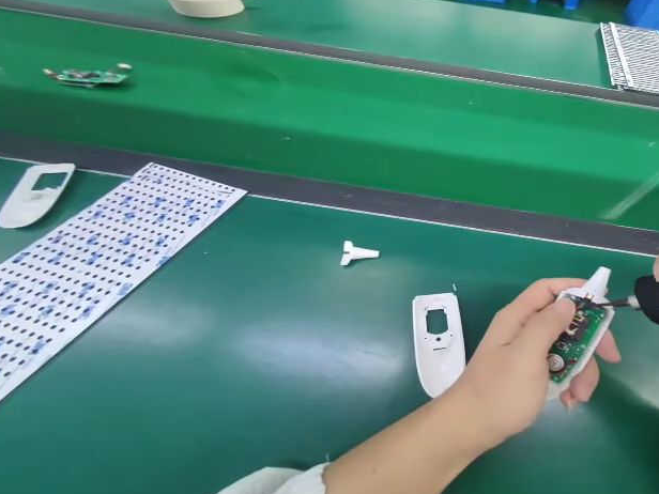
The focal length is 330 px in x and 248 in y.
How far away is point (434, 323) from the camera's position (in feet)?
0.955

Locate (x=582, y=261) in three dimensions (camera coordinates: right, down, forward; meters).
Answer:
(0.237, 0.027, 0.274)

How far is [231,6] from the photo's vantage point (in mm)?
616

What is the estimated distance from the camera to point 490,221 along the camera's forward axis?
0.309 metres

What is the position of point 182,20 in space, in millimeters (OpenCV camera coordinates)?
(-262, -545, 681)

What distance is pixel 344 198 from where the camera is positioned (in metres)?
0.367

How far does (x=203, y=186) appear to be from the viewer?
41.6 cm

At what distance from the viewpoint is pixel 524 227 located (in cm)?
29.6

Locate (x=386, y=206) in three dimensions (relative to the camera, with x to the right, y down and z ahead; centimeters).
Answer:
(5.4, -5.4, 35.0)

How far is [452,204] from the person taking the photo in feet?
1.082

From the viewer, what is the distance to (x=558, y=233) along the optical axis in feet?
0.934

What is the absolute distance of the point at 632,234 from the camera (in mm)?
267
